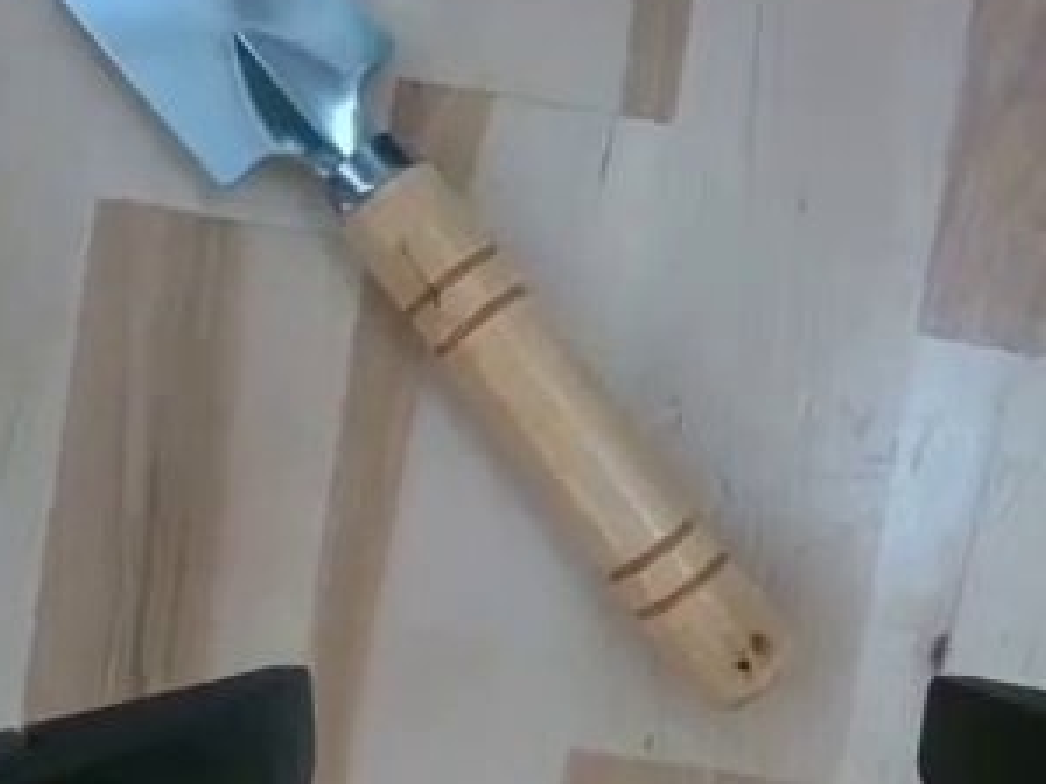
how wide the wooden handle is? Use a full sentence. Measured across, the wooden handle comes to 1.6 centimetres.
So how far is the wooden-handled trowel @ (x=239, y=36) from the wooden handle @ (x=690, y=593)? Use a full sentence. In the real scene, the wooden-handled trowel @ (x=239, y=36) and the wooden handle @ (x=690, y=593) are separated by 10.8 centimetres, point to point.
